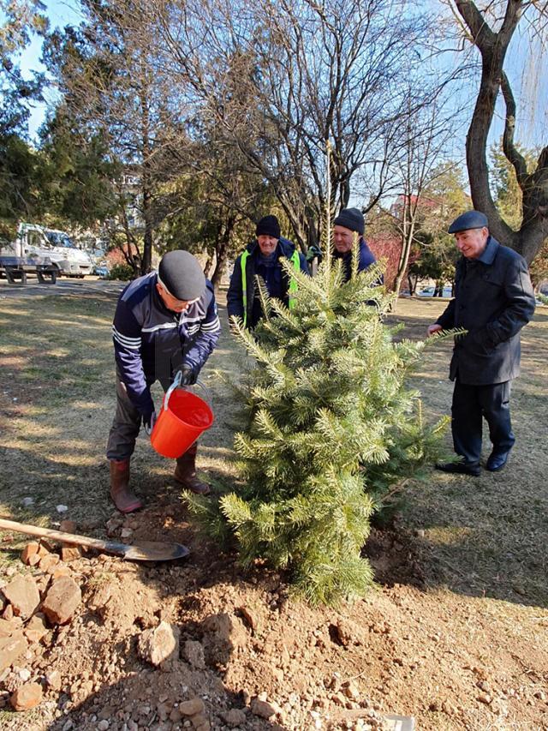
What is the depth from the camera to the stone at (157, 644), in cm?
183.8
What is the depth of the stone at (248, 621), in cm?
198.8
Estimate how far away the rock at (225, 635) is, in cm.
192.3
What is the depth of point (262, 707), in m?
1.698
